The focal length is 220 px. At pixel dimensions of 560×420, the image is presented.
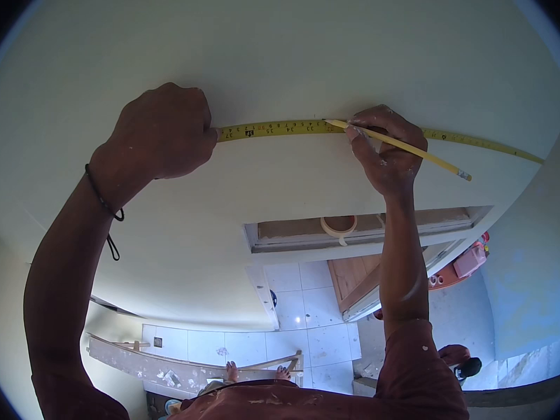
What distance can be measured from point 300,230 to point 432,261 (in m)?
0.79

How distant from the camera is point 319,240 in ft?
1.78

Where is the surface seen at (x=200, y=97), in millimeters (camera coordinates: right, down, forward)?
(-74, -104, 171)

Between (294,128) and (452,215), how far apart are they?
0.68 metres

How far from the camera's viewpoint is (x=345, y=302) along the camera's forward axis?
229.5 cm

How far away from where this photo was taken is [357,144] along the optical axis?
215 mm

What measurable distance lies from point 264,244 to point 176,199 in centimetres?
24.3

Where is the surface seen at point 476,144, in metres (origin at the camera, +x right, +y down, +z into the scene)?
(0.367, -0.128, 0.261)

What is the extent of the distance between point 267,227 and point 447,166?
44.5 centimetres

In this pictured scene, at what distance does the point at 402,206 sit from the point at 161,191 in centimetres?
45.3

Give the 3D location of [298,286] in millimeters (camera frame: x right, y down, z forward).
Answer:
(234, 1000, 2692)

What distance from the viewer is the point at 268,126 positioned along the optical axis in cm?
25.3

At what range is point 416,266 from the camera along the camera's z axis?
0.28 metres

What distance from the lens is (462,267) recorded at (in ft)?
5.80

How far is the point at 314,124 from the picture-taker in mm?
254

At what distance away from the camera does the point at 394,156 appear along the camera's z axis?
21.2 cm

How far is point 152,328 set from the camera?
242.3 centimetres
